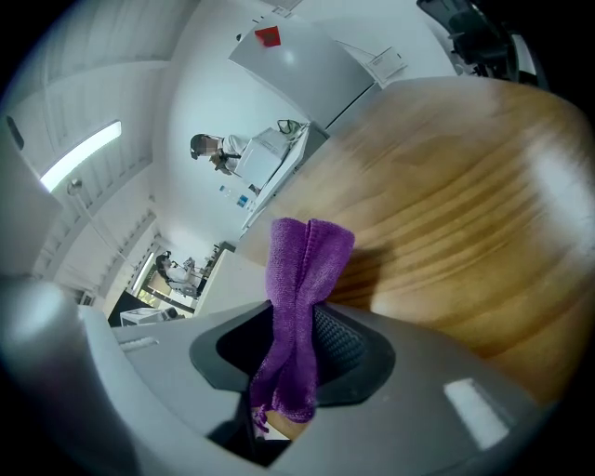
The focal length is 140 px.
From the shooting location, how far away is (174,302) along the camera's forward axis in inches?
120.09

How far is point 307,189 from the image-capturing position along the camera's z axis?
0.31 meters

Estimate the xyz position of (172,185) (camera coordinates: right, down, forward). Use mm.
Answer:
(-2342, -937, 2071)

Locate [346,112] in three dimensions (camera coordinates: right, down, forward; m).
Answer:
(0.341, -0.837, 0.746)

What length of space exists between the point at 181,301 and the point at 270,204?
4.65 m

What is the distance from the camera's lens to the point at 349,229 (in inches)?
5.75

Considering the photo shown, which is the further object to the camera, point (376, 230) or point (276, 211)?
point (276, 211)

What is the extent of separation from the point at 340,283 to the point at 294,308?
0.162 feet

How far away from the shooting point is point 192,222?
275.8cm

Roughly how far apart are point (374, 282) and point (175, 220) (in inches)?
160.24

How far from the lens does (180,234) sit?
3.18 m

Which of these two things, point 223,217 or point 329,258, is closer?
point 329,258

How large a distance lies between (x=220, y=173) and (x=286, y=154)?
1380mm

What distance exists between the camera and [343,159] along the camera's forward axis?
0.24 m

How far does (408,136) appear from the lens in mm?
127

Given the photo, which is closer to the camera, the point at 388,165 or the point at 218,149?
the point at 388,165

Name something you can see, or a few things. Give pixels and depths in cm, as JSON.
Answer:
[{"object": "purple cloth", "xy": [306, 260], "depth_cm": 10.5}]

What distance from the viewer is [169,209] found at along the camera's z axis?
2546mm
